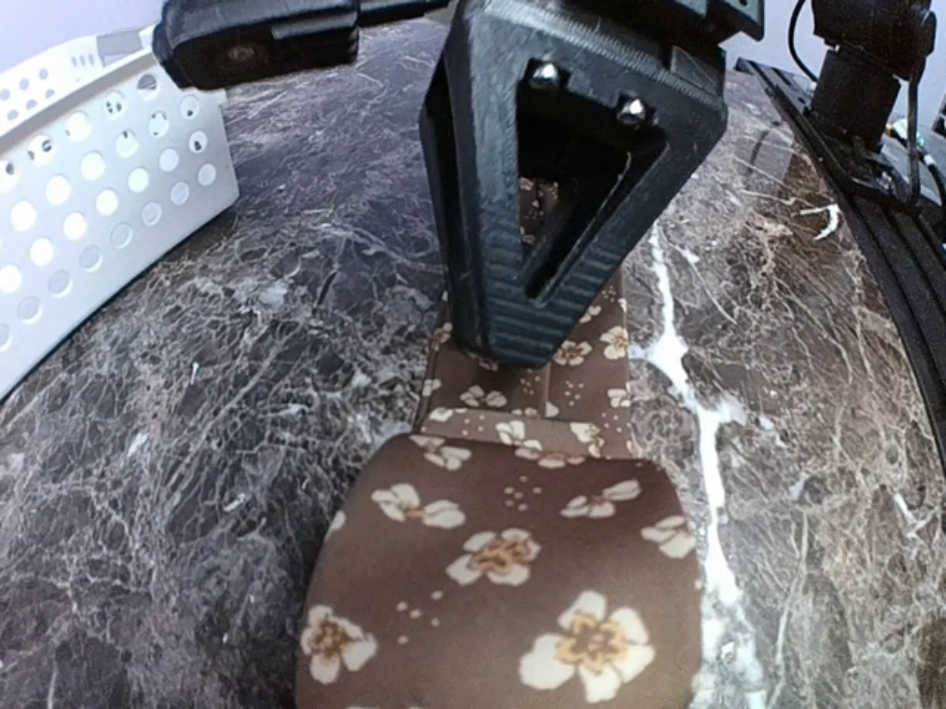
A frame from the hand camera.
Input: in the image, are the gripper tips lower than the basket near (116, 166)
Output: yes
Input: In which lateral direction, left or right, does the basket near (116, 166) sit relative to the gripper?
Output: left
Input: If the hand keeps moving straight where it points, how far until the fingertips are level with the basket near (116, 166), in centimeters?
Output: approx. 9.1 cm
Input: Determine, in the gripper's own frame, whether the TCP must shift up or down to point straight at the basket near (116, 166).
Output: up
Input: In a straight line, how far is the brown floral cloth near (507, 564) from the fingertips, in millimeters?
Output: approx. 47 mm
